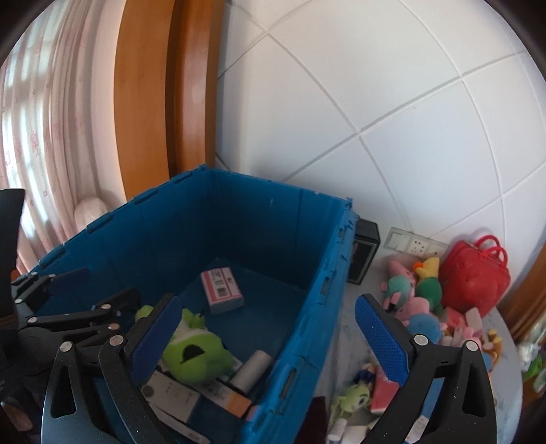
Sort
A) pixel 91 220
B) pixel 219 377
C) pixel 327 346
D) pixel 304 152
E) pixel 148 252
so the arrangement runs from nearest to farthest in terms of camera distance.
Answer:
pixel 327 346, pixel 219 377, pixel 148 252, pixel 304 152, pixel 91 220

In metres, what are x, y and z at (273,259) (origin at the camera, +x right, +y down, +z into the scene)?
(0.009, 0.076, 0.594)

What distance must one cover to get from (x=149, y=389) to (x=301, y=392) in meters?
0.357

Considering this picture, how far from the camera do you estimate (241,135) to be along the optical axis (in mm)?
622

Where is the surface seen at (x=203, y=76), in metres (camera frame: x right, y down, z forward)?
(-0.184, -0.435, 0.447)

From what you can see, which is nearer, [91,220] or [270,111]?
[270,111]

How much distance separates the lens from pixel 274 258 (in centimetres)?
59.1

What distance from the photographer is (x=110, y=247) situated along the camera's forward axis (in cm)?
32.0

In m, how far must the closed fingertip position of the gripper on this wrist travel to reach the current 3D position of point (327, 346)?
0.110

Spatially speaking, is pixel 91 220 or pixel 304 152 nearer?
pixel 304 152

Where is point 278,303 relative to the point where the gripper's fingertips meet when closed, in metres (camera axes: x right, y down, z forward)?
(0.023, 0.157, 0.426)

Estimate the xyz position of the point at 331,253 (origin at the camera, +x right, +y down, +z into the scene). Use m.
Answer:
(0.084, 0.029, 0.277)

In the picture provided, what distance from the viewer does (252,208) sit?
546mm

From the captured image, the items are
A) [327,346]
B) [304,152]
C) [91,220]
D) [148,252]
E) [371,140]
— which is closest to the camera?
[327,346]

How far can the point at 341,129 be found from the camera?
0.519m

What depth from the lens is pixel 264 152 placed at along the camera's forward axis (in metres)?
0.632

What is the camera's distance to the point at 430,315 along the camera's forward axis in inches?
15.18

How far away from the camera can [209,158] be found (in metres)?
0.610

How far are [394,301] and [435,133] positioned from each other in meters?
0.506

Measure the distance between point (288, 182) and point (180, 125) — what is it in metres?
0.394

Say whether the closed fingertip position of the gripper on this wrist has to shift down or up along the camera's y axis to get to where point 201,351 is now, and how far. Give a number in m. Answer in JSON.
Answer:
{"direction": "down", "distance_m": 0.157}

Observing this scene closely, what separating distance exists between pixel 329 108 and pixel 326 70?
0.116m

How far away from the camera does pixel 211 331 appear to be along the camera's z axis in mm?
462

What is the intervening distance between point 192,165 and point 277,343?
1.870ft

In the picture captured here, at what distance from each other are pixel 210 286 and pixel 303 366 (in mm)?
412

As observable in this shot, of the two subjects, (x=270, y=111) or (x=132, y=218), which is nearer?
(x=132, y=218)

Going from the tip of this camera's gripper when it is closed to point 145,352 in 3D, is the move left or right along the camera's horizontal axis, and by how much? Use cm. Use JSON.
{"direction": "left", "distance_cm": 5.2}
